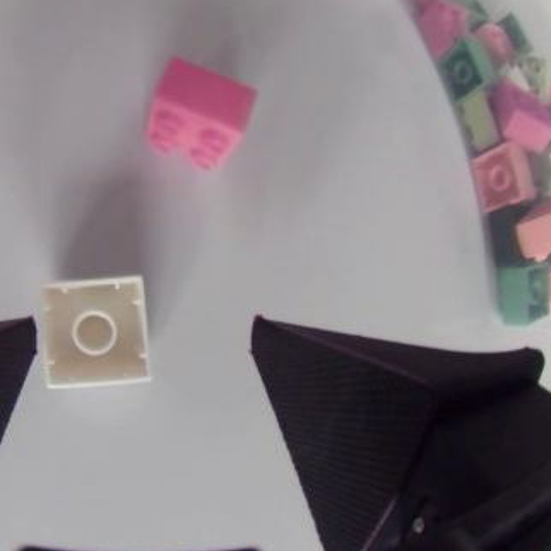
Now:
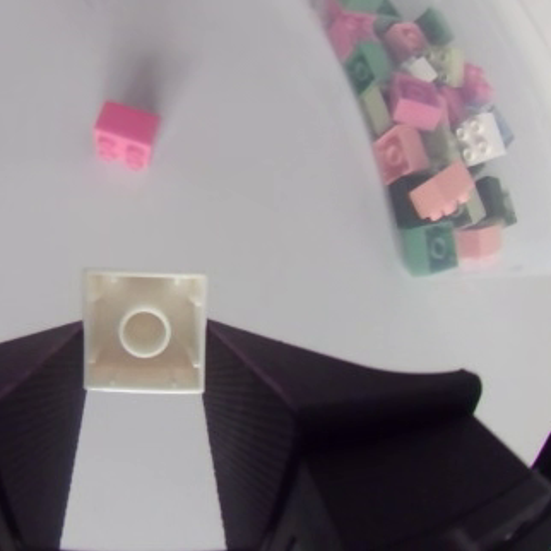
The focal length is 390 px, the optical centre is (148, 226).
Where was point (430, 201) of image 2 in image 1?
[539, 238]
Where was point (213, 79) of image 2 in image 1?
[299, 55]
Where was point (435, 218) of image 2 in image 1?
[540, 258]
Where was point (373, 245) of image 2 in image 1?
[470, 285]
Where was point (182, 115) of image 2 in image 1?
[264, 97]
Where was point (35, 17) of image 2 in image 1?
out of view
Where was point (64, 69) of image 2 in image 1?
[99, 19]
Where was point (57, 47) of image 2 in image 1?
out of view
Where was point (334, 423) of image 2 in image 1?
on the gripper
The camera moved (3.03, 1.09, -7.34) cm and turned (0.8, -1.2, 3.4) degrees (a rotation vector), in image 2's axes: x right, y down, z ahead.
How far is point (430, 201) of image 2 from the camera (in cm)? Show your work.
In image 1: (539, 238)
Lens distortion: too large to triangulate
Depth: about 18.4 cm
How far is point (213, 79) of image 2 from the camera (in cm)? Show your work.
In image 1: (299, 55)
Lens distortion: too large to triangulate
Depth: about 24.1 cm
